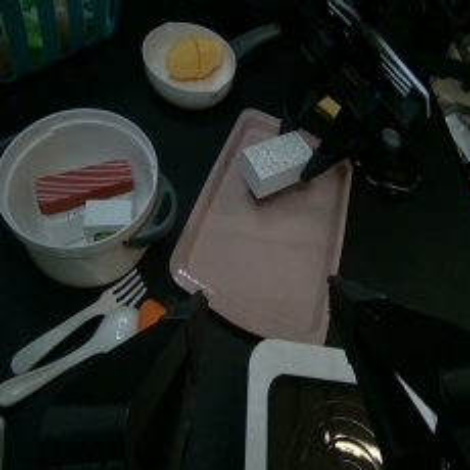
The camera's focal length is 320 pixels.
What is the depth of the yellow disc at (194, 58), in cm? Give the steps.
Physical span ≈ 8.0 cm
Opposite edges: (166, 58), (223, 58)
Span in the image = 223 - 166 = 57 px
Depth = focal length * physical span / span in the image = 320 * 8.0 / 57 = 44.9 cm
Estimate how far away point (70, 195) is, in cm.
28.9
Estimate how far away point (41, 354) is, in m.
0.246
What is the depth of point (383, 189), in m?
0.438
